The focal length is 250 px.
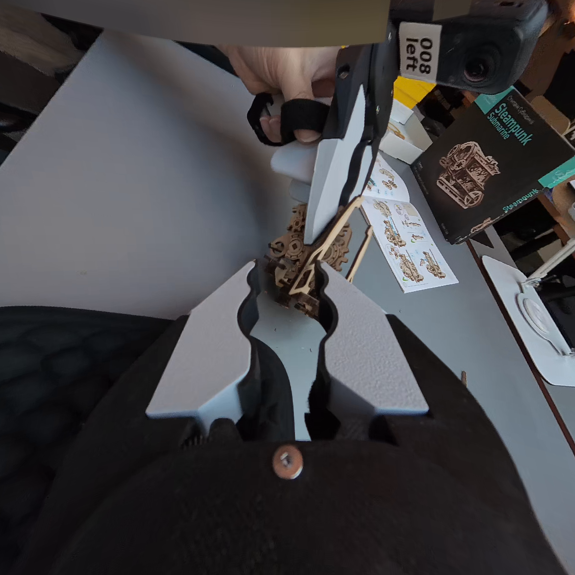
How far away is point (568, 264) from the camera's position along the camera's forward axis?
127.4 centimetres

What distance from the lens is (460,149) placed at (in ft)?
1.370

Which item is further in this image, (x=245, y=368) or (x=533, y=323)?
(x=533, y=323)

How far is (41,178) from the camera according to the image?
169 millimetres

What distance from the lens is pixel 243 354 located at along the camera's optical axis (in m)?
0.079

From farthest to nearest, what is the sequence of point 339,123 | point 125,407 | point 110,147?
point 110,147 → point 339,123 → point 125,407

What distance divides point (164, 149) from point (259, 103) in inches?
3.69

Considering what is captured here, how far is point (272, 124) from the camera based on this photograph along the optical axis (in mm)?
204

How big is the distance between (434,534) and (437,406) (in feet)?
0.092

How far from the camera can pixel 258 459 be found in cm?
5.1

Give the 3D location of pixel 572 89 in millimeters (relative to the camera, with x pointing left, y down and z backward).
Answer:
(-1613, -1119, -1396)

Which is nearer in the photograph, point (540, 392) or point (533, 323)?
point (540, 392)

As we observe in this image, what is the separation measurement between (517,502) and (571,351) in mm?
554

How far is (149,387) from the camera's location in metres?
0.070

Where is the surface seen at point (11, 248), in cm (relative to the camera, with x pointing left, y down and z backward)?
(15.4, -2.2, -14.5)

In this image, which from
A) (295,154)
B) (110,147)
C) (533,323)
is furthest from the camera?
(533,323)

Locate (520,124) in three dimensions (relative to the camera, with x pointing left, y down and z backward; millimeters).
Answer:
(-324, -228, -345)

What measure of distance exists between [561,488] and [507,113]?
18.72 inches

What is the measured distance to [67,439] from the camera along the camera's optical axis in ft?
0.359

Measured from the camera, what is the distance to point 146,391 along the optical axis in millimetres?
68

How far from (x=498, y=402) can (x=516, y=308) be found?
22.0 cm

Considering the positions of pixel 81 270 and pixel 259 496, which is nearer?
pixel 259 496

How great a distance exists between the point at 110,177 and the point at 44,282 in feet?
0.304
